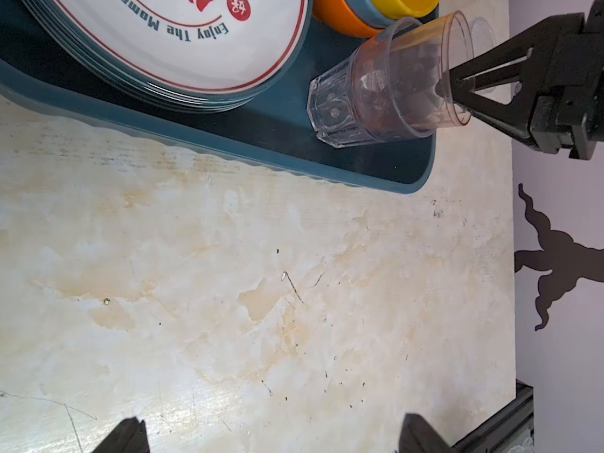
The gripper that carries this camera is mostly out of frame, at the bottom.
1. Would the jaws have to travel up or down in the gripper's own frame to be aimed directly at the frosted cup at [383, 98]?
up
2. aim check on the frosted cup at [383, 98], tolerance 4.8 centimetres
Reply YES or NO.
NO
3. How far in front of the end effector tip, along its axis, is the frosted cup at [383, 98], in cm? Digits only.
21.5
